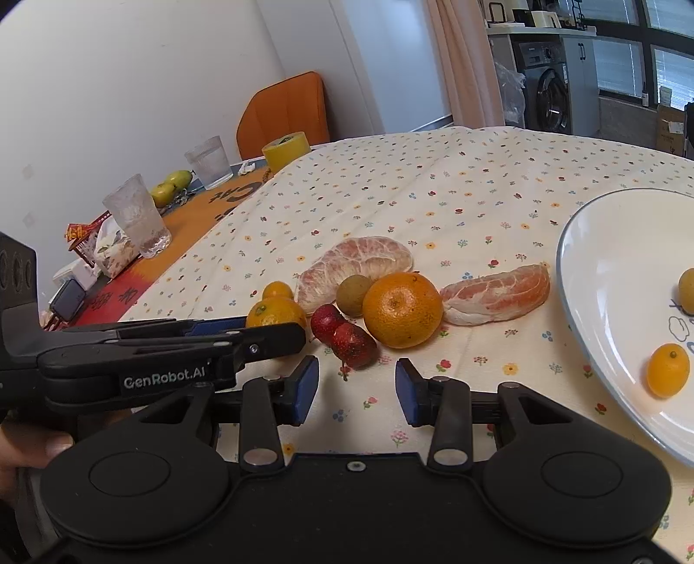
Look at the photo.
Tell me the distance from the viewpoint to the spot at (266,35).
Options: 100.8 centimetres | 28.3 centimetres | 53.4 centimetres
100.8 centimetres
distance from camera to the spot at (359,400)?
Options: 16.5 centimetres | 29.8 centimetres | 54.0 centimetres | 9.1 centimetres
16.5 centimetres
What's the depth to the spot at (263,101)?
Options: 109.6 centimetres | 160.3 centimetres
109.6 centimetres
From where the camera stands, is the spot at (268,347) or the spot at (348,280) closer?
Options: the spot at (348,280) | the spot at (268,347)
the spot at (268,347)
Depth to the spot at (305,196), please.
Options: 149.1 centimetres | 39.4 centimetres | 290.3 centimetres | 76.6 centimetres
39.4 centimetres
Is the spot at (179,328) at less than 7.9 centimetres from the camera?
Options: Yes | No
No
